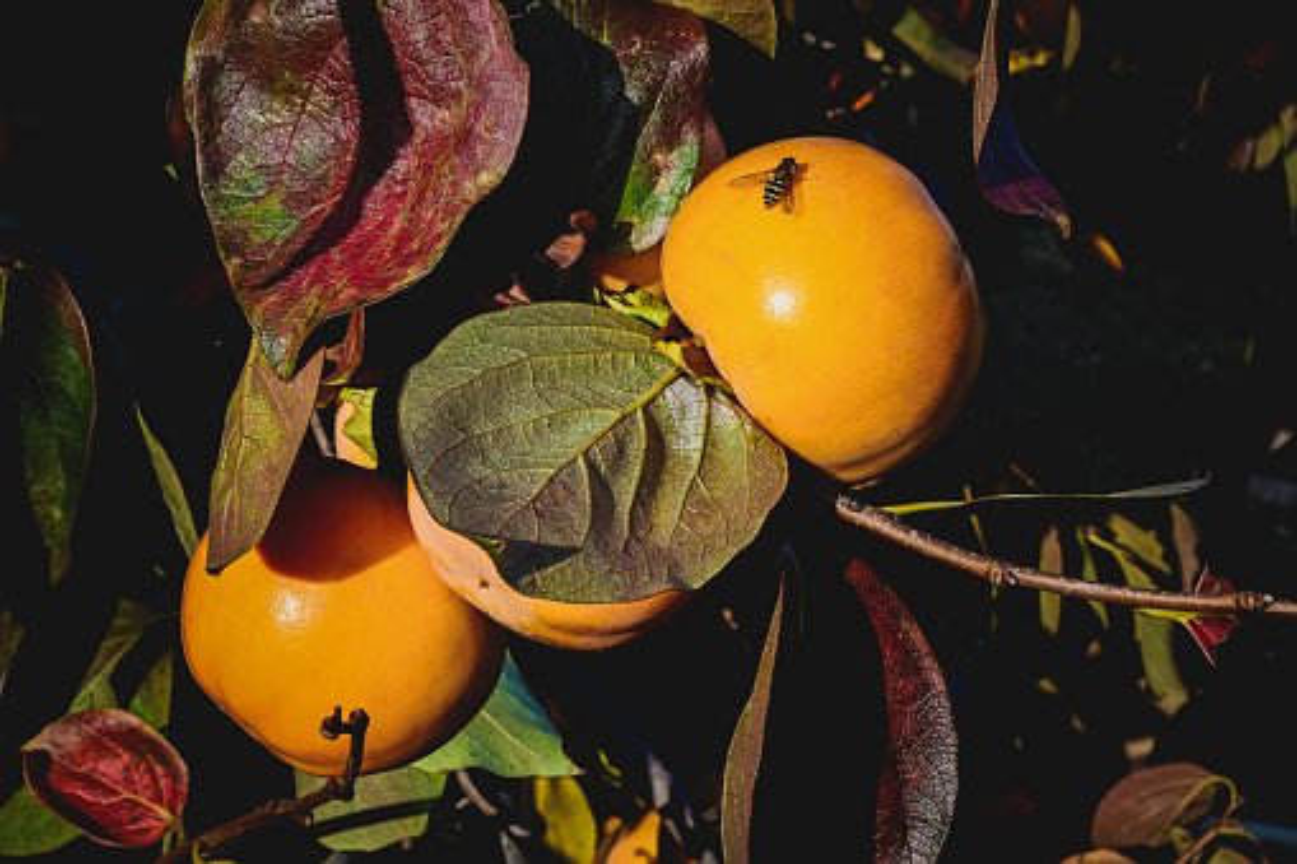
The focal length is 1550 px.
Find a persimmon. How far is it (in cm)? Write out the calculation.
Pixel: (829, 302)
Edge pixels: (732, 159), (926, 447)
Span in the image = sqrt((926 - 732)^2 + (447 - 159)^2) = 347 px
Physical span ≈ 6.8 cm
Distance = focal length * physical span / span in the image = 1550 * 6.8 / 347 = 30.4 cm
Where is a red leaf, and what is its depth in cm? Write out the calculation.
Pixel: (108, 776)
Edge pixels: (29, 742), (182, 809)
Span in the image = sqrt((182 - 29)^2 + (809 - 742)^2) = 167 px
Physical span ≈ 3.9 cm
Distance = focal length * physical span / span in the image = 1550 * 3.9 / 167 = 36.2 cm
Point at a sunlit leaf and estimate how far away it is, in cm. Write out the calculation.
Pixel: (582, 452)
Edge pixels: (403, 386), (760, 523)
Span in the image = sqrt((760 - 403)^2 + (523 - 386)^2) = 382 px
Physical span ≈ 7.6 cm
Distance = focal length * physical span / span in the image = 1550 * 7.6 / 382 = 30.8 cm
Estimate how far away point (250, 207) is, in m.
0.290
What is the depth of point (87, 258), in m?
0.368
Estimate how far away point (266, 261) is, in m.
0.290
